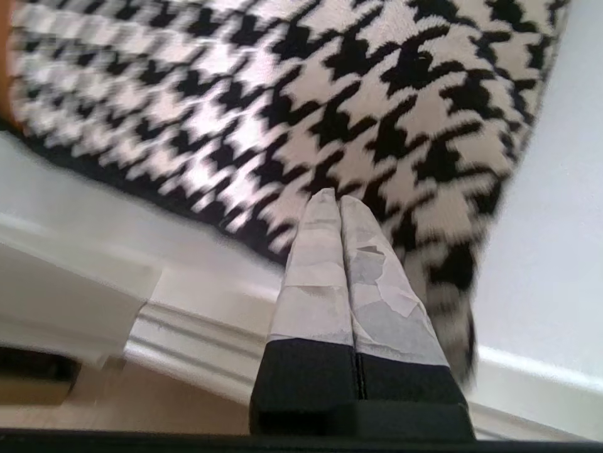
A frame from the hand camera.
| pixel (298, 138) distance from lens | 186 millimetres. |
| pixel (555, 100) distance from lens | 190 millimetres. |
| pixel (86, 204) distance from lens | 248 millimetres. |
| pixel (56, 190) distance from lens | 259 millimetres. |
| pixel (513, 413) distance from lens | 535 millimetres. |
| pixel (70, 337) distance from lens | 615 millimetres. |
